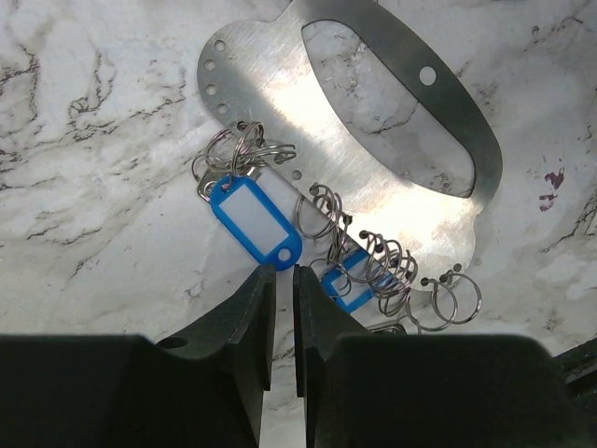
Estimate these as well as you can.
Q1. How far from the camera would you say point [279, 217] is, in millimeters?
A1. 160 mm

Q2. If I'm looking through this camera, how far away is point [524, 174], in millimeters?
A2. 173 mm

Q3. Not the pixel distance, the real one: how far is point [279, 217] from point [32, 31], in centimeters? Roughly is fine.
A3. 12 cm

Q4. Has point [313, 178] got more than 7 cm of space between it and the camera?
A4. yes

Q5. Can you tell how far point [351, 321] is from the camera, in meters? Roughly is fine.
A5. 0.09 m

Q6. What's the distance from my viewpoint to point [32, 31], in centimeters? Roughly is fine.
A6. 14 cm

